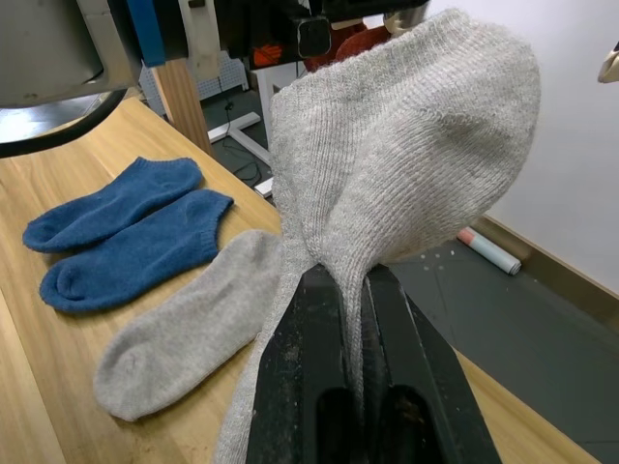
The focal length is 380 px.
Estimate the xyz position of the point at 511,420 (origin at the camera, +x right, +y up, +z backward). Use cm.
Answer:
(12.7, -12.0, -23.9)

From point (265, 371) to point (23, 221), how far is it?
458mm

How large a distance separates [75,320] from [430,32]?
13.24 inches

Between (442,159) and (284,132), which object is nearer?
(442,159)

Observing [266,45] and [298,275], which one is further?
[266,45]

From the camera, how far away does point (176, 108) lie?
52.2 cm

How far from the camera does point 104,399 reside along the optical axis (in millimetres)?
258

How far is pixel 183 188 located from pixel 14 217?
19.1 cm

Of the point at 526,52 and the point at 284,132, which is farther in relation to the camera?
the point at 284,132

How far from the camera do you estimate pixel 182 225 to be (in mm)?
370

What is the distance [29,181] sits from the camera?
454 mm

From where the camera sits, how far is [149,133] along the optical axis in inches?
20.26

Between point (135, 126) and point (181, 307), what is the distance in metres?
0.343

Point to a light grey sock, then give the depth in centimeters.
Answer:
(406, 156), 8.8 centimeters

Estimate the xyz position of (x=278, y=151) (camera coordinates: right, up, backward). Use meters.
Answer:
(-0.011, 0.026, -0.120)

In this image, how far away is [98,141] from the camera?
1.666 ft

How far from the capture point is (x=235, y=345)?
27.8 cm

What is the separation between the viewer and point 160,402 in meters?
0.252
